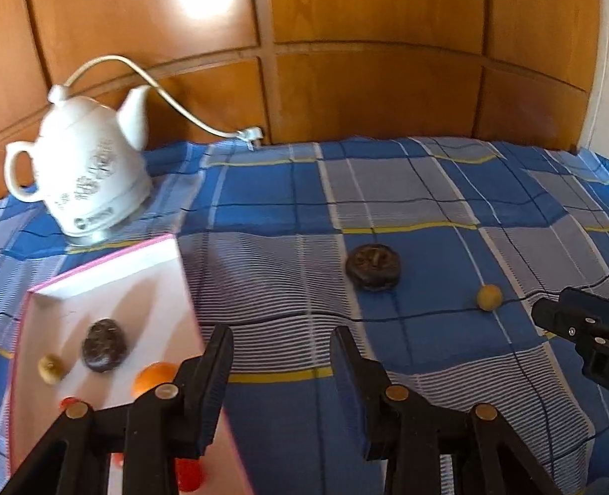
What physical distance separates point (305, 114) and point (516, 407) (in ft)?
1.570

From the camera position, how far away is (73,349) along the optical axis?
0.210 m

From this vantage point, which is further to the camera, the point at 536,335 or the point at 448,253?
the point at 448,253

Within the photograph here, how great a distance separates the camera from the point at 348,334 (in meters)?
0.113

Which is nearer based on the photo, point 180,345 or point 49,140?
point 180,345

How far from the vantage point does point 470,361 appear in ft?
0.673

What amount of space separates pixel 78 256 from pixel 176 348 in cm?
21.1

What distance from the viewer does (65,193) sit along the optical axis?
27.0 cm

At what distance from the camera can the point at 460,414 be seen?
0.070 meters

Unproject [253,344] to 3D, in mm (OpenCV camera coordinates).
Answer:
(-39, 74, 224)

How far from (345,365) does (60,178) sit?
0.354 metres

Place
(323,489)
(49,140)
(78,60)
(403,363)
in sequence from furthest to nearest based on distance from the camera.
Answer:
(78,60) > (49,140) > (403,363) > (323,489)

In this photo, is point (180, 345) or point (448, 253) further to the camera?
point (448, 253)

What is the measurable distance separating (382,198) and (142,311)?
0.953 feet

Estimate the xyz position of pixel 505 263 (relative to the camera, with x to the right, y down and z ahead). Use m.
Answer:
(0.215, 0.016, 0.277)

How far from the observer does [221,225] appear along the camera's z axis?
0.319m

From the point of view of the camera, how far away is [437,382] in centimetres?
19.5

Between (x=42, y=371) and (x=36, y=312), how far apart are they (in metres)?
0.094

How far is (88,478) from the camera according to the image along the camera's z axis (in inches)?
1.65

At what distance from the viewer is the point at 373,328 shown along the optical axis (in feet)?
0.767

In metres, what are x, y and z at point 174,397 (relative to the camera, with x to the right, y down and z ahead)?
(-0.035, 0.041, 0.071)

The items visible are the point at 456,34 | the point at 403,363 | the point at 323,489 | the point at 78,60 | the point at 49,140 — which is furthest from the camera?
the point at 456,34

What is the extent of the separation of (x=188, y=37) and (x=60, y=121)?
226 millimetres
